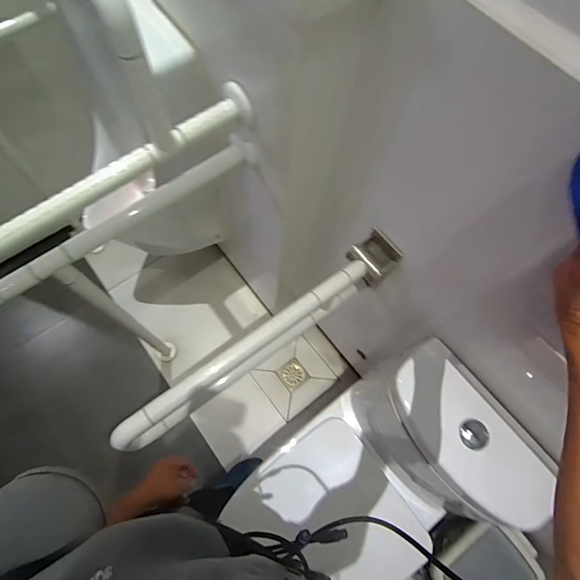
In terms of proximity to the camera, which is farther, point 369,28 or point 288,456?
point 288,456

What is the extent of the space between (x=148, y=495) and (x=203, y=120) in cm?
61.0

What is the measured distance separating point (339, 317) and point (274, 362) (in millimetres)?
309

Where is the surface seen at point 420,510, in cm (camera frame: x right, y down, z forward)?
(32.1, 54.6, 91.3)

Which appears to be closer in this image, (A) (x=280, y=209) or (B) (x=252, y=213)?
(A) (x=280, y=209)

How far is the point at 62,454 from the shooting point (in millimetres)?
1397

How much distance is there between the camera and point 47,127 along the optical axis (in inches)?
42.09

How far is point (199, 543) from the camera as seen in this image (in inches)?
14.61

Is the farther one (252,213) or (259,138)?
(252,213)

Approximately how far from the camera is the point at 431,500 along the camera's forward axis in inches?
36.45

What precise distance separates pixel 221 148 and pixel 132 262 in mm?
1199

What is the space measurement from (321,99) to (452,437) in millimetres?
648

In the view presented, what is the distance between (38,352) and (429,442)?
160.8cm

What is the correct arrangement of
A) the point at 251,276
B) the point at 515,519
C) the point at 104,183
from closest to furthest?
the point at 104,183 → the point at 515,519 → the point at 251,276

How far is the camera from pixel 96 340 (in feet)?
4.83

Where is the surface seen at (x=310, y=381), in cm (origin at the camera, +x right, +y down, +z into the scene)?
(7.8, 36.3, 143.9)

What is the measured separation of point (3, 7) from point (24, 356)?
1.30m

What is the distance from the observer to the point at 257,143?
2.166 ft

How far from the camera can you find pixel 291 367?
57.23 inches

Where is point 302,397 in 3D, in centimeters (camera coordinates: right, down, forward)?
(4.3, 41.8, 141.3)

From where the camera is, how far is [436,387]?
73.7cm

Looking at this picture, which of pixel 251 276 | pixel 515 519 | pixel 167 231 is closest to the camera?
pixel 515 519

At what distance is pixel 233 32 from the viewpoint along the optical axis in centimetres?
68.1
